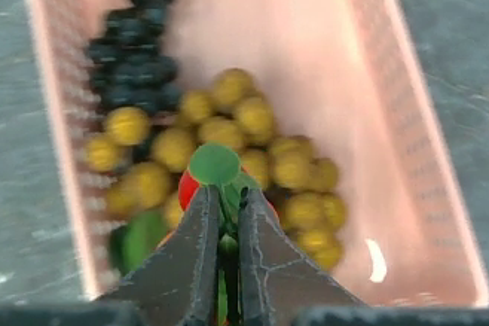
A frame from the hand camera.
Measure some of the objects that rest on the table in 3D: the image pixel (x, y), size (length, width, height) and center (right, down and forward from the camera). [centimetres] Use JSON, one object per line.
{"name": "yellow object", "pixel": [324, 173], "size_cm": [2.0, 1.7, 6.2], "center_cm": [4.9, 0.9, 37.2]}

